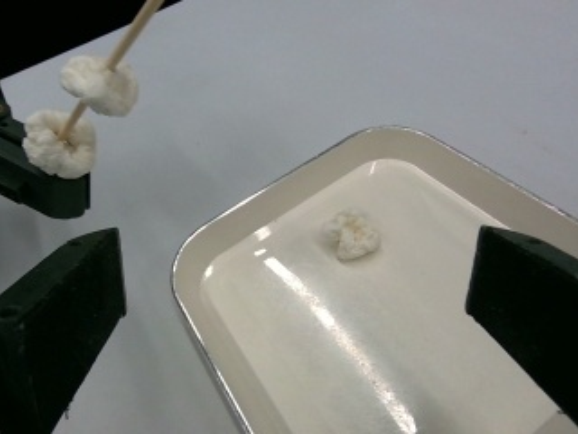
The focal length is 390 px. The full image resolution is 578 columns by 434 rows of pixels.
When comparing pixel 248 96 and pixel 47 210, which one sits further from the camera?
pixel 248 96

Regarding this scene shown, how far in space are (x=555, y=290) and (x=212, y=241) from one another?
5.81 inches

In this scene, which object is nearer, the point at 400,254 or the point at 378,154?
the point at 400,254

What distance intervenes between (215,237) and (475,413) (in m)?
0.129

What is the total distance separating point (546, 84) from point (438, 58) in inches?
2.72

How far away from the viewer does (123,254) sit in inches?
8.37

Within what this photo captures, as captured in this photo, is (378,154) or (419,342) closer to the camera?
(419,342)

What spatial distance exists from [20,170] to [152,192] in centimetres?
10.9

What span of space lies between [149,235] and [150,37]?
264mm

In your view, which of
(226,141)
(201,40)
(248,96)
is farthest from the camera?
(201,40)

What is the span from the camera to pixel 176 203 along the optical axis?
0.231 m

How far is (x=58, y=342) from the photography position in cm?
6.3

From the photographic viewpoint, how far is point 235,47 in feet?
1.122

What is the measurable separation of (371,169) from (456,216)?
0.052m

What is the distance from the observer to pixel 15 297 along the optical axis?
59 mm

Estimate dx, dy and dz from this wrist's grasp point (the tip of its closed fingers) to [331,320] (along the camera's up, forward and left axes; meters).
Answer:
(-0.038, 0.056, -0.018)

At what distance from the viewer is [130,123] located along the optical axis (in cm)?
29.4

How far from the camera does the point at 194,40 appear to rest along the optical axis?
14.39 inches

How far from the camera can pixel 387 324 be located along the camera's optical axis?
164 mm

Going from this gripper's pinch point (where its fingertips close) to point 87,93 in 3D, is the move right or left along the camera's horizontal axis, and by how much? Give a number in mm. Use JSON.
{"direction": "left", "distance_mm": 59}

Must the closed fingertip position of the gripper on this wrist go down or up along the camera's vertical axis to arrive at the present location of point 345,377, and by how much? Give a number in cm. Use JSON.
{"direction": "down", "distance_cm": 5.5}

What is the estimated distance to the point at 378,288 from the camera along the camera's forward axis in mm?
175

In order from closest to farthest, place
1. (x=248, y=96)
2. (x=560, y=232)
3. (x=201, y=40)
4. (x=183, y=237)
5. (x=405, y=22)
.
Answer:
(x=560, y=232) → (x=183, y=237) → (x=248, y=96) → (x=405, y=22) → (x=201, y=40)

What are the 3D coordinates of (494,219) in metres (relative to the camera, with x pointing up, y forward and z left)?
(-0.001, 0.189, -0.094)

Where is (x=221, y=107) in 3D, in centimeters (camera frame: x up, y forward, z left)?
(8.1, 28.8, 5.1)

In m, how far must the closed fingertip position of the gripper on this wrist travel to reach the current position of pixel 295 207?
0.100

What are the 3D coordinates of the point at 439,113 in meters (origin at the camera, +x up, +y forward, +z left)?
(0.063, 0.246, -0.091)
